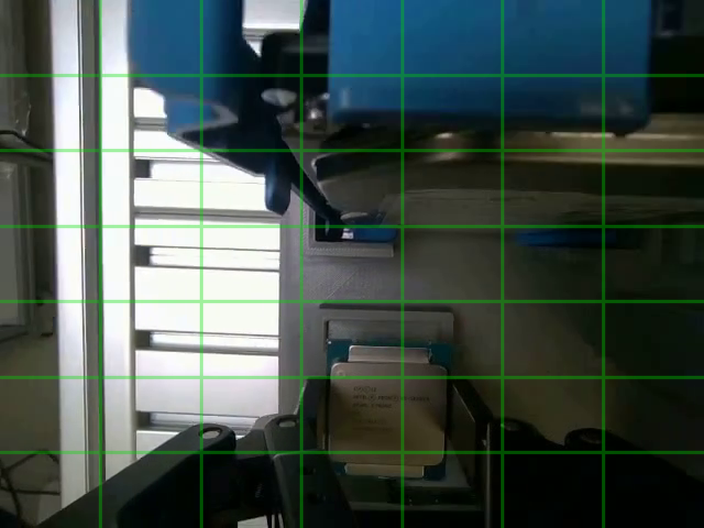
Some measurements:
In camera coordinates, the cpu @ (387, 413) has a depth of 142 millimeters.
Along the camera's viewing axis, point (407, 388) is 142 millimeters out.
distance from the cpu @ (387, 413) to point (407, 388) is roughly 10 millimeters
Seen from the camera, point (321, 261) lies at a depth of 189 millimeters.
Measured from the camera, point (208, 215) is 198 millimeters away.
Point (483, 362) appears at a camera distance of 191 millimeters.
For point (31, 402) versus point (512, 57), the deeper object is point (31, 402).
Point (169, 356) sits 203 millimeters from the camera.
